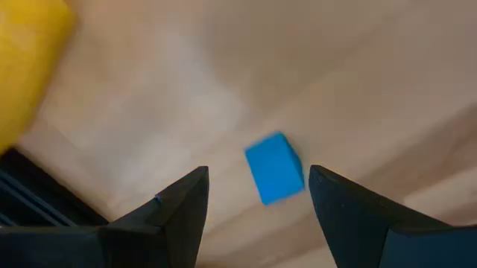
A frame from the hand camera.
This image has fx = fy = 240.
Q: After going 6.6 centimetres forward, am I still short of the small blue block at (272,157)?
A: No.
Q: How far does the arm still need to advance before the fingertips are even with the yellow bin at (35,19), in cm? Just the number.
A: 4
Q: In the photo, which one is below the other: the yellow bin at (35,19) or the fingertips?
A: The fingertips.
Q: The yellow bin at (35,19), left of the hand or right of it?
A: left
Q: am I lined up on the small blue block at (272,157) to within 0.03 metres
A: Yes.
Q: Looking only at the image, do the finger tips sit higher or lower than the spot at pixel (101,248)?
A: Higher.
